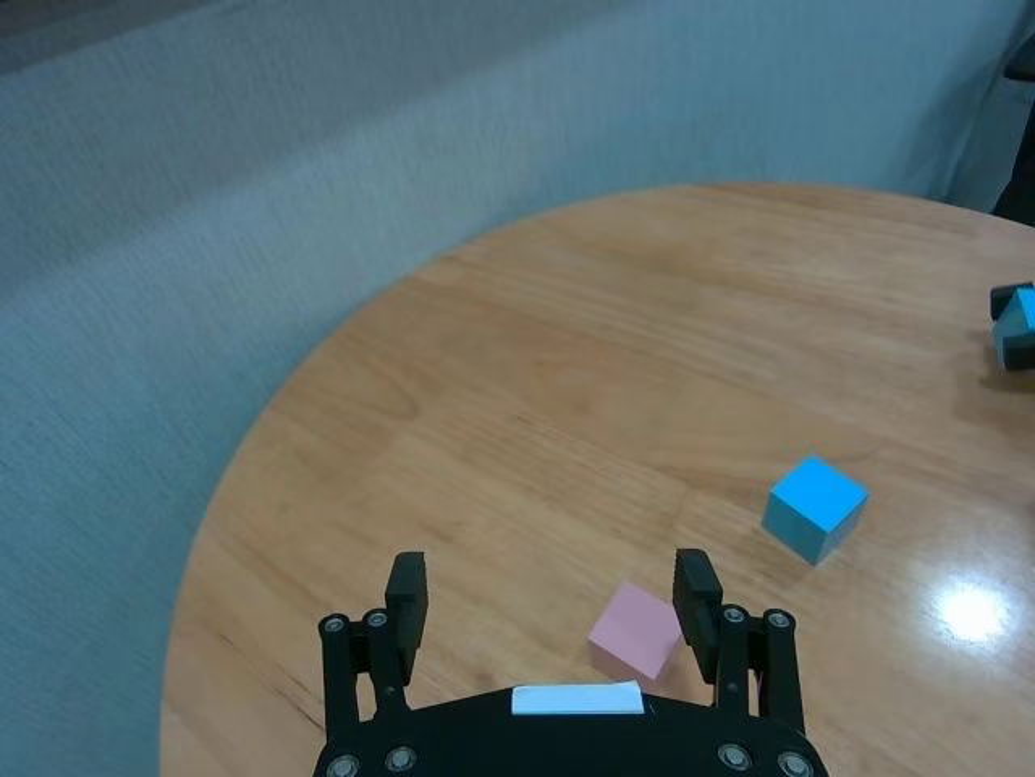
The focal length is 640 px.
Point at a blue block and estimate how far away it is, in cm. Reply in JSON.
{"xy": [814, 509], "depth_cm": 27.6}
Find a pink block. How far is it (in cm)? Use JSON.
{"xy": [634, 638], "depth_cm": 25.0}
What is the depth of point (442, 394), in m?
0.403
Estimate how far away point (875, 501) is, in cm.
30.6
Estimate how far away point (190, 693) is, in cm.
29.5
